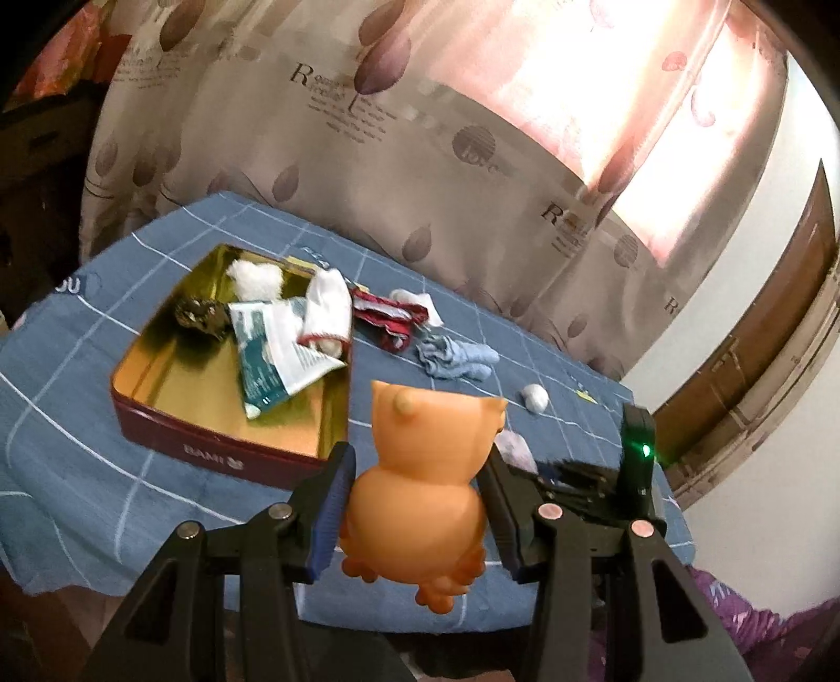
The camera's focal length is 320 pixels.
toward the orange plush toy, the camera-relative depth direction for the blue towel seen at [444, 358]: closer
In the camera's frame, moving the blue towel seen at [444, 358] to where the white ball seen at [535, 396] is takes 14.6 cm to the right, 5.7 cm down and 7.0 cm forward.
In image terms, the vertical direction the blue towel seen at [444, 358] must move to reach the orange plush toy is down.
